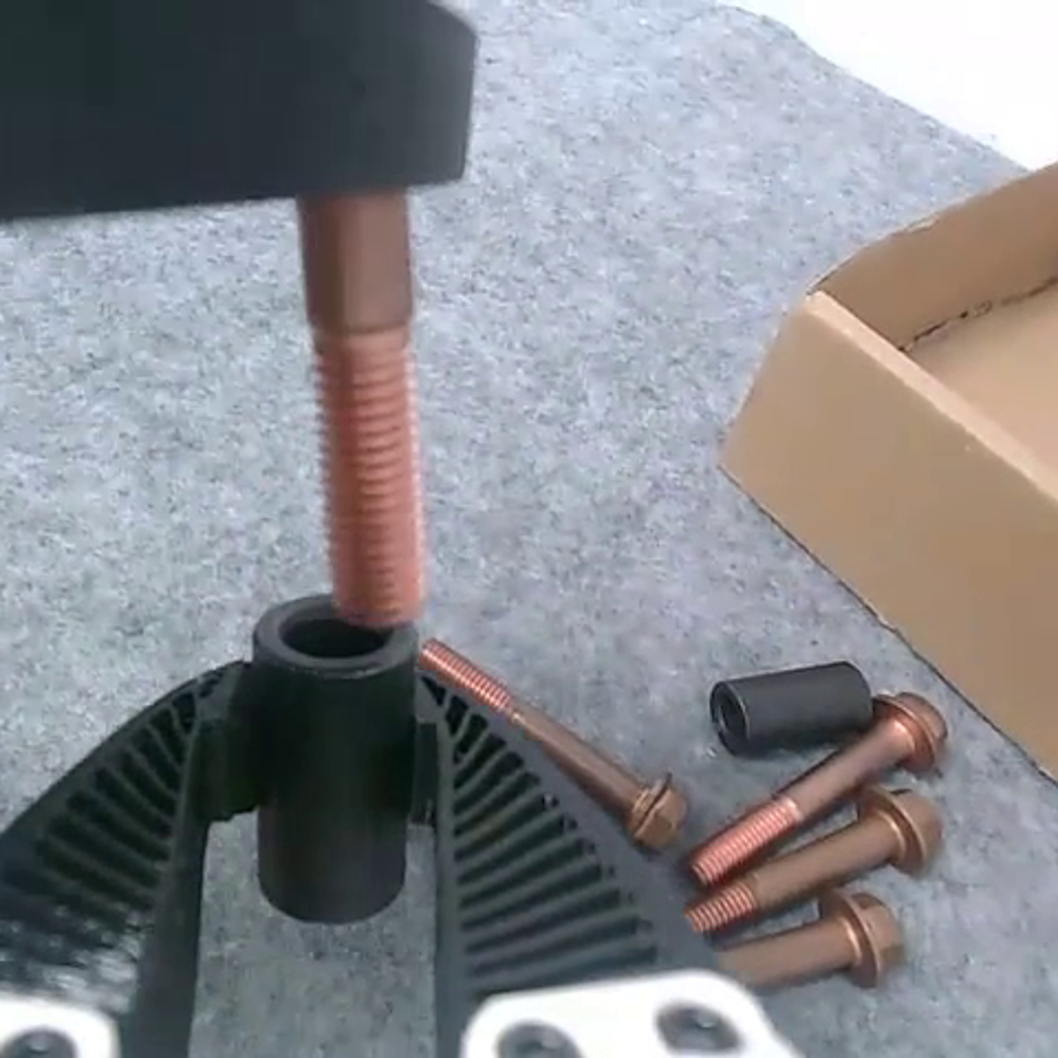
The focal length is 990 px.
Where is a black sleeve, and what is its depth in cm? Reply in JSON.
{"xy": [333, 836], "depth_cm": 12.4}
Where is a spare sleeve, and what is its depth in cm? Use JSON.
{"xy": [792, 706], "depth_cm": 24.1}
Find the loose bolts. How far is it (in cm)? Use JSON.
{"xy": [807, 849], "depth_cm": 22.7}
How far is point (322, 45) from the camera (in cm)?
6.0
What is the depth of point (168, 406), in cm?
30.5
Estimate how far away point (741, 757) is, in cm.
24.9
